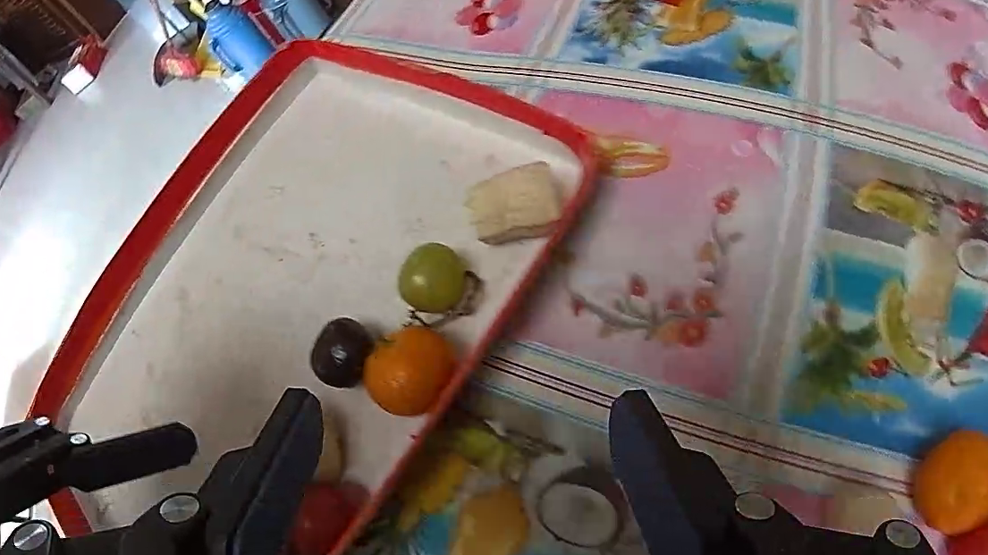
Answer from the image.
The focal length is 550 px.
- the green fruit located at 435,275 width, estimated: 0.03 m
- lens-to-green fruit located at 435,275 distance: 0.21 m
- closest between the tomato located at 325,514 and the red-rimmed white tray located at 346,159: the tomato
